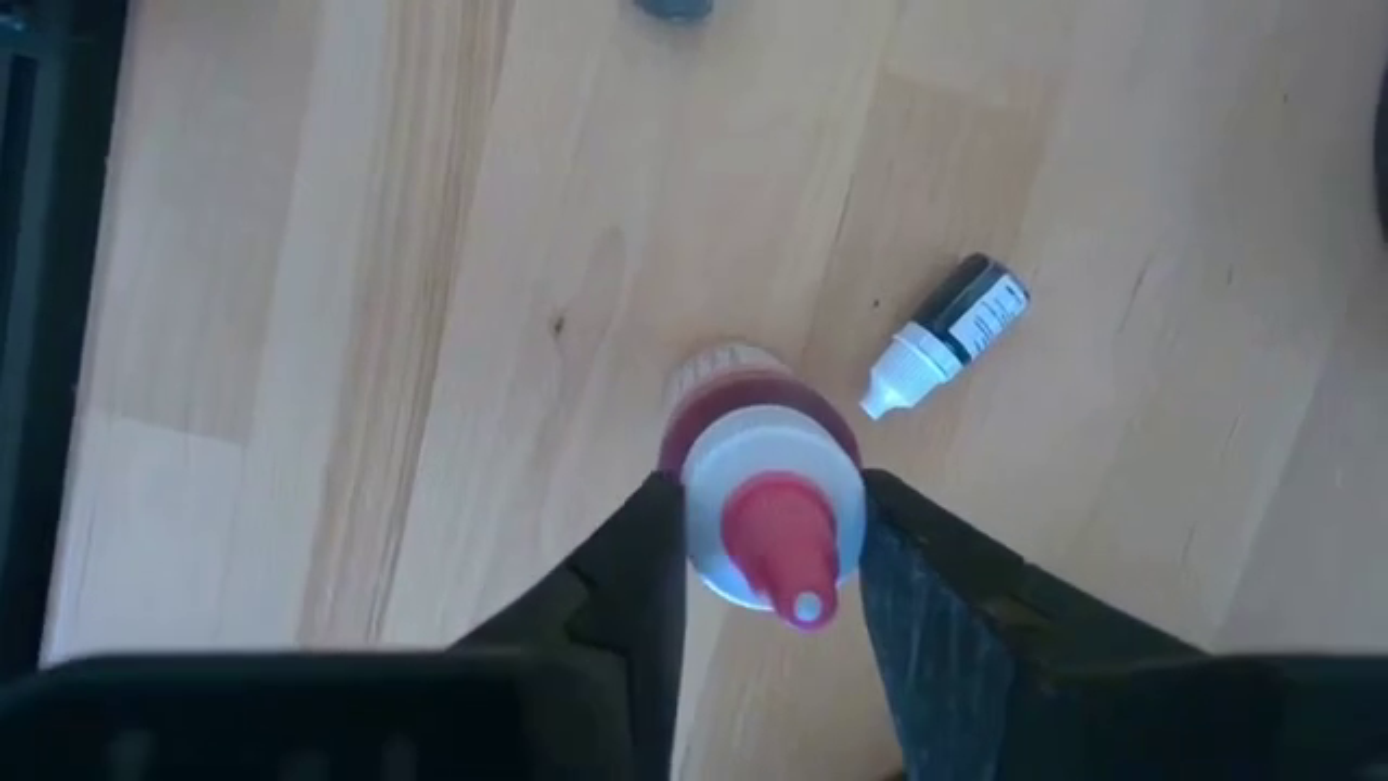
1. Suppose the small dark food coloring bottle at <981, 300> and the pink-tipped bottle at <760, 445> were aligned directly in front of the lens, one behind the other. Which would be hidden, the pink-tipped bottle at <760, 445> or the small dark food coloring bottle at <981, 300>? Return JSON.
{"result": "the small dark food coloring bottle"}
2. In a swap of the pink-tipped bottle at <760, 445> and the small dark food coloring bottle at <981, 300>, is the small dark food coloring bottle at <981, 300>'s trip across the image toward the left or right? Return JSON.
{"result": "left"}
3. In a photo editor, should I drag the pink-tipped bottle at <760, 445> left or right to bring it horizontally closer to the small dark food coloring bottle at <981, 300>? Return JSON.
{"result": "right"}
4. Flicking between left and right images of a stereo camera here, which would appear to jump less: the small dark food coloring bottle at <981, 300> or the pink-tipped bottle at <760, 445>? Return JSON.
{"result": "the small dark food coloring bottle"}
5. If a horizontal line swept down the image from its top edge, which would it touch first, the pink-tipped bottle at <760, 445> or the small dark food coloring bottle at <981, 300>? Return JSON.
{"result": "the small dark food coloring bottle"}
